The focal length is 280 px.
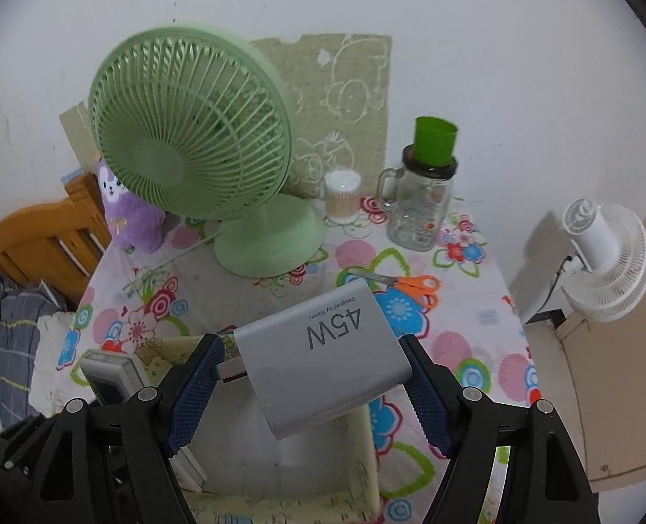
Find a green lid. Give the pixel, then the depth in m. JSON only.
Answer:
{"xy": [434, 144], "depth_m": 0.274}

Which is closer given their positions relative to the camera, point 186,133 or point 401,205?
point 186,133

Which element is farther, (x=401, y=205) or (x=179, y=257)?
(x=179, y=257)

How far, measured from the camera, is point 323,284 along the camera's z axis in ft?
1.18

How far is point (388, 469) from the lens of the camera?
0.685 ft

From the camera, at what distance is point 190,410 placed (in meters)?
0.07

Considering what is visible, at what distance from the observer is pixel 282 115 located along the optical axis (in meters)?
0.18

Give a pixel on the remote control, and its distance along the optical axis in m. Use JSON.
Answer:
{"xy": [109, 380], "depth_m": 0.105}

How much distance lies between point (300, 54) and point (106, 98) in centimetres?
26.5

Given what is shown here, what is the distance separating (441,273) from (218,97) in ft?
1.12

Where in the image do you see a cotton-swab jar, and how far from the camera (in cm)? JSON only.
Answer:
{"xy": [342, 196], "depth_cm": 39.2}

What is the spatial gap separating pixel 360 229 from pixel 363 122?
0.565ft

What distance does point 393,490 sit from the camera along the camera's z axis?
193 mm

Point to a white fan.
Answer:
(606, 256)

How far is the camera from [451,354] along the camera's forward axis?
0.938 ft

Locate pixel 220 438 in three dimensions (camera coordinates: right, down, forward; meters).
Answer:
(-0.103, 0.181, 0.224)

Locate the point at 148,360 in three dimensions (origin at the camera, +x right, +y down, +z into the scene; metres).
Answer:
(-0.159, 0.090, 0.202)

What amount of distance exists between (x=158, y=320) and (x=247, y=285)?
0.14m

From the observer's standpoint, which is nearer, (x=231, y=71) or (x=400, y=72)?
(x=231, y=71)

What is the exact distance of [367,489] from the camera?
0.432ft

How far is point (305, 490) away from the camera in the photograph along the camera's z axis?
0.19 metres
